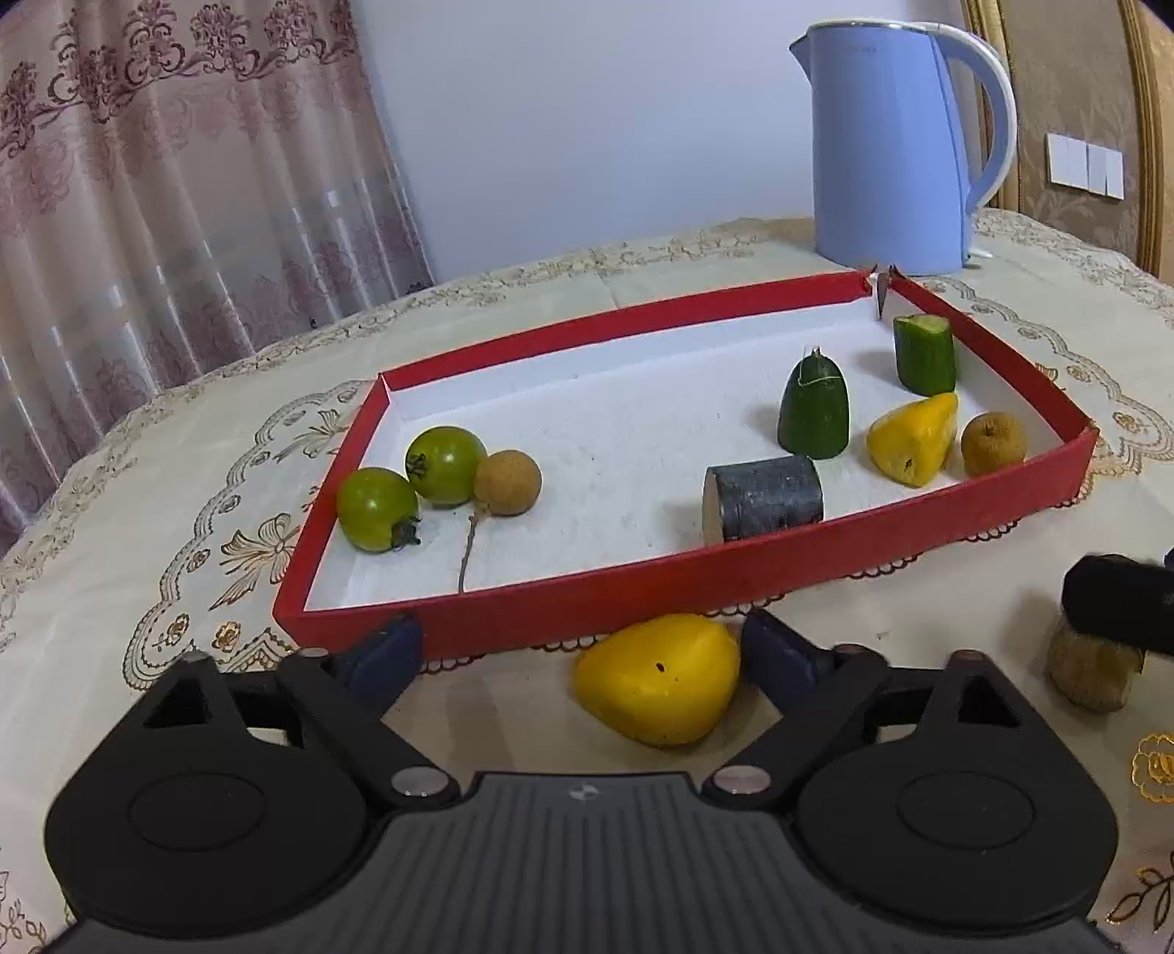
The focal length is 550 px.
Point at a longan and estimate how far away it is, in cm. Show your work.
Pixel: (508, 483)
Edge pixels: (474, 483), (542, 483)
Apparent size = 542 - 474 = 68 px
Physical size ≈ 2.7 cm
Distance = focal length * physical size / apparent size = 550 * 2.7 / 68 = 21.8 cm
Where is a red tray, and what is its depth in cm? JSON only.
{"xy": [661, 588], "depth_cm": 15.4}
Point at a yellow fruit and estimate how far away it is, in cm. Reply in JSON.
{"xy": [657, 687], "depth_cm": 13.0}
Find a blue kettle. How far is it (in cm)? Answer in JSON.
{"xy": [896, 147], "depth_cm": 33.1}
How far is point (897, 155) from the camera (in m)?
0.33
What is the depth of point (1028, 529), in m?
0.16
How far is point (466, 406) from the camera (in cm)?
31.3
